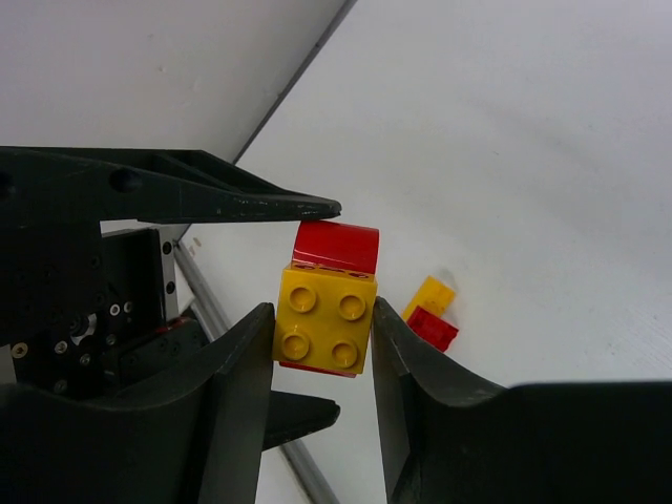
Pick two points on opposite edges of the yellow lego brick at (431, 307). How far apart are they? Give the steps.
True size ≈ 3.6 cm
Opposite edges: (415, 295), (441, 314)
Size in pixels = √((441 − 415)² + (314 − 295)²) = 32 px
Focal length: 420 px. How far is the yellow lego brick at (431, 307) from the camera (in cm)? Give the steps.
Distance from the camera = focal length × true size ÷ size in pixels = 420 × 3.6 ÷ 32 = 47.2 cm
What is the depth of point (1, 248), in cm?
12.7
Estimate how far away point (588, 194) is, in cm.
41.8
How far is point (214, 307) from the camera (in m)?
0.688
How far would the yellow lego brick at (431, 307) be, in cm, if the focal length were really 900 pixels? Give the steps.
Distance from the camera = focal length × true size ÷ size in pixels = 900 × 3.6 ÷ 32 = 101.2 cm
